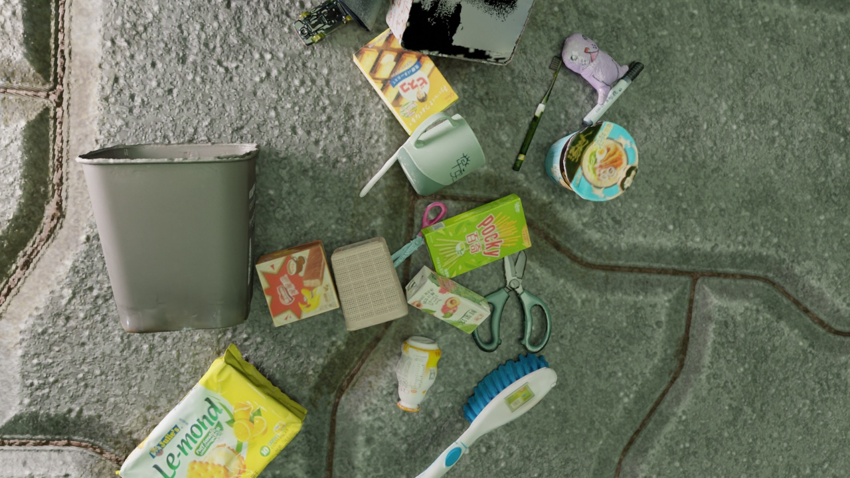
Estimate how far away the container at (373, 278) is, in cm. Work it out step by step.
Edges: (356, 242), (379, 323)
True size ≈ 12.2 cm
Size in the image = √((379 − 356)² + (323 − 242)²) = 84 px
Focal length ≈ 610 px
Depth = focal length × true size / size in the image = 610 × 12.2 / 84 = 88.6 cm
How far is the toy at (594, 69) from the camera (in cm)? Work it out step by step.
Edges: (564, 40), (617, 80)
True size ≈ 10.0 cm
Size in the image = √((617 − 564)² + (80 − 40)²) = 66 px
Depth = focal length × true size / size in the image = 610 × 10.0 / 66 = 92.4 cm
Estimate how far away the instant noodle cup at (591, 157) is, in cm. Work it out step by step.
Edges: (544, 162), (638, 162)
True size ≈ 13.9 cm
Size in the image = 638 − 544 = 94 px
Depth = focal length × true size / size in the image = 610 × 13.9 / 94 = 90.2 cm
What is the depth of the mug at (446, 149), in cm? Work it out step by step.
Edges: (403, 171), (473, 131)
True size ≈ 11.5 cm
Size in the image = √((473 − 403)² + (171 − 131)²) = 81 px
Depth = focal length × true size / size in the image = 610 × 11.5 / 81 = 86.6 cm
